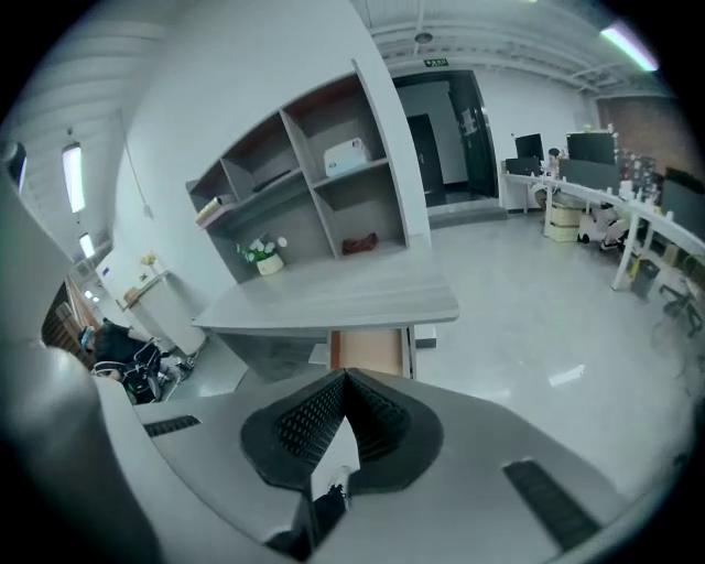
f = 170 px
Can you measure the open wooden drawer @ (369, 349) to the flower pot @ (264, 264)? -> Roughly 614 millimetres.
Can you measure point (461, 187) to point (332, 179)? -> Roughly 3832 millimetres.
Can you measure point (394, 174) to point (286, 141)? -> Roughly 430 millimetres.
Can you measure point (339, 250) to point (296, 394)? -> Roughly 582 millimetres.
